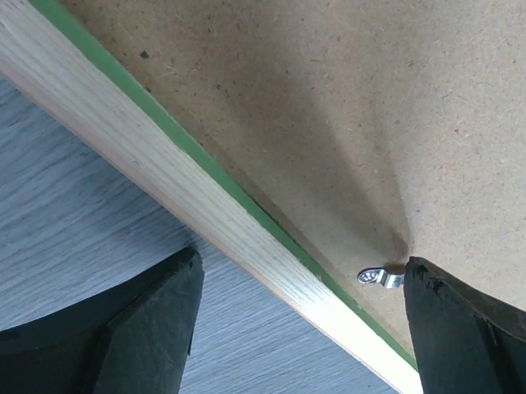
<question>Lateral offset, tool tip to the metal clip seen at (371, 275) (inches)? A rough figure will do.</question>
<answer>Maybe 1 in to the right.</answer>
